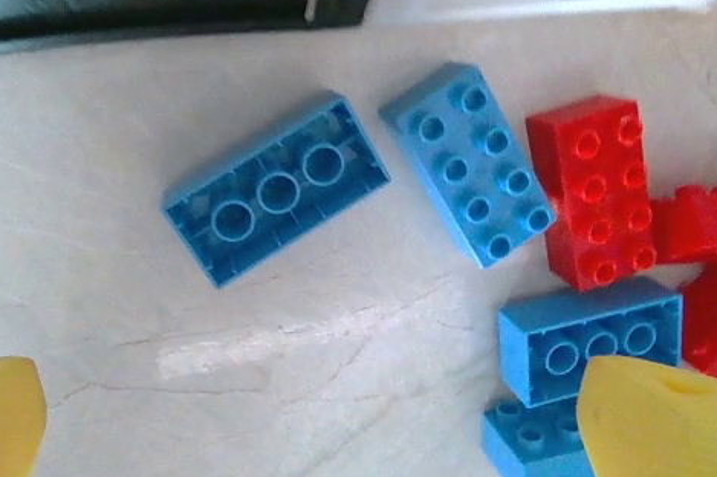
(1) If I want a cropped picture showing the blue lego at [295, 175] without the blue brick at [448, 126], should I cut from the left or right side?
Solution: right
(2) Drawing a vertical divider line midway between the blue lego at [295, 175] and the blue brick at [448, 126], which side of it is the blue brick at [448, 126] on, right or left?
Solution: right
